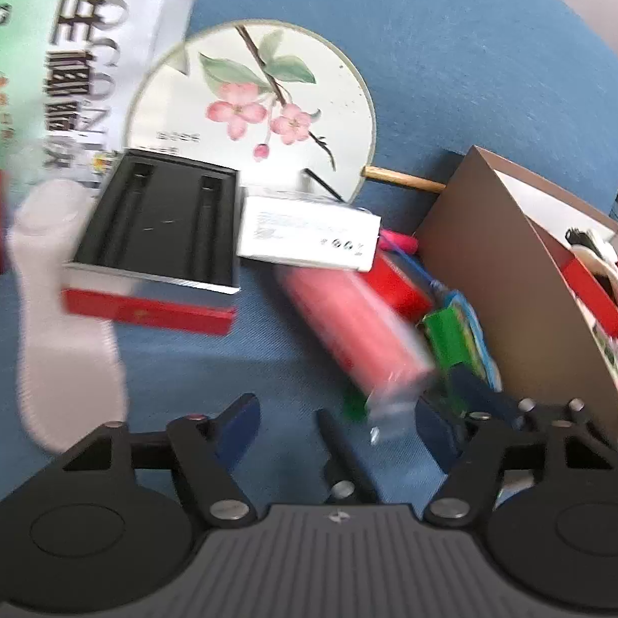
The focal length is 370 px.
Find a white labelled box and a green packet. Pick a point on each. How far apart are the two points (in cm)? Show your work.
White labelled box: at (307, 231), depth ≈ 20.7 cm
Green packet: at (449, 332), depth ≈ 20.3 cm
Gap across the image ≈ 9.8 cm
Depth gap = 20.7 - 20.3 = 0.4 cm
Distance = √(gap across the image² + depth gap²) = √(9.8² + 0.4²) = 9.8 cm
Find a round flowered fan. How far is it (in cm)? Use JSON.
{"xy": [253, 104], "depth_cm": 24.3}
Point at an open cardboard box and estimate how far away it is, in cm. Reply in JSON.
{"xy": [494, 270], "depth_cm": 25.1}
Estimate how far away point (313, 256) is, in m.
0.212
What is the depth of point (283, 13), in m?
0.204
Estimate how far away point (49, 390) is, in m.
0.139
